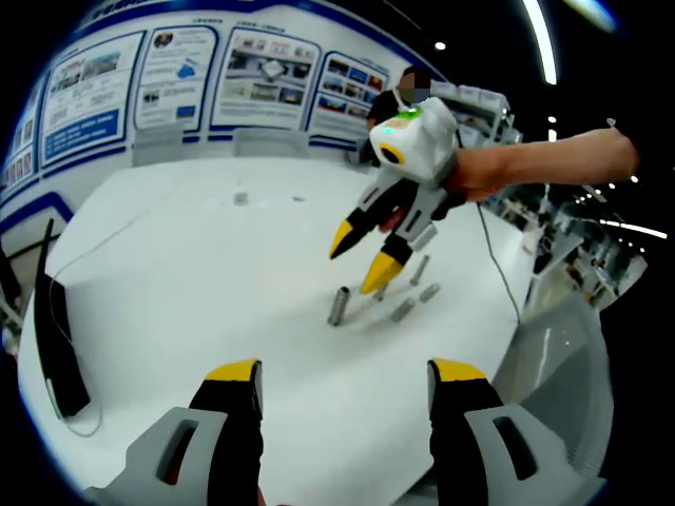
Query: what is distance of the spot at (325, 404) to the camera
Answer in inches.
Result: 7.3
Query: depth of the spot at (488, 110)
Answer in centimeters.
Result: 158.0
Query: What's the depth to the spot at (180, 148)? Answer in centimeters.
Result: 129.1
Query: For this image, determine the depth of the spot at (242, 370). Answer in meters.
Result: 0.082
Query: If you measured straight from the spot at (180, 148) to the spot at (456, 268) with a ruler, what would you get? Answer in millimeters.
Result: 1977
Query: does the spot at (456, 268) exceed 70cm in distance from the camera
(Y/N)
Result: N.
